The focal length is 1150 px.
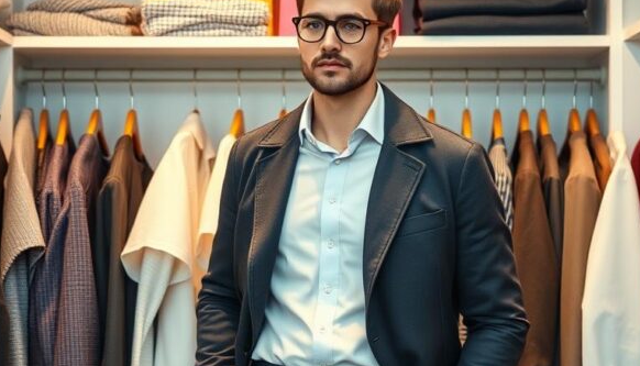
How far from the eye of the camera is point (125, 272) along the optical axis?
3057mm

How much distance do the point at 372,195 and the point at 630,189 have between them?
101 cm

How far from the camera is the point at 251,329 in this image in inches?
88.5

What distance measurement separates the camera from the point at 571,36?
126 inches

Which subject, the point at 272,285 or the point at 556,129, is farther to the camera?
the point at 556,129

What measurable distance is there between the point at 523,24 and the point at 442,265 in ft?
4.15

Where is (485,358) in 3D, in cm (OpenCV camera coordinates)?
(31, 33, 214)

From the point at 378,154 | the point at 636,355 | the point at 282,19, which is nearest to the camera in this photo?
the point at 378,154

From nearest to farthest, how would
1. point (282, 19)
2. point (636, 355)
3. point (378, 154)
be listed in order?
point (378, 154) < point (636, 355) < point (282, 19)

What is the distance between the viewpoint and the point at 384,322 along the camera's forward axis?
212 cm

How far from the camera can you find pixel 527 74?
359cm

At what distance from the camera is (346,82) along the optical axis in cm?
216

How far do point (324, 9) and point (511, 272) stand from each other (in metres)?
0.63

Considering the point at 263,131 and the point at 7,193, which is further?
the point at 7,193

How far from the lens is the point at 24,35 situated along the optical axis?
3.39 metres

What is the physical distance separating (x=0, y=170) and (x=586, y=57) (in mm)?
1722

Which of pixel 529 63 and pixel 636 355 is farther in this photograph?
pixel 529 63

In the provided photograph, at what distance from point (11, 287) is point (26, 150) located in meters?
0.45

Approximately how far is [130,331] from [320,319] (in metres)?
1.08

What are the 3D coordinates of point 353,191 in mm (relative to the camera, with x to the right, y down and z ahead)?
(64, 17, 2195)

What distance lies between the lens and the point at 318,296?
218 cm

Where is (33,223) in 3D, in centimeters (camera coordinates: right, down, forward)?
(-74, 10, 296)

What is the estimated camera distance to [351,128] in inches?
88.5
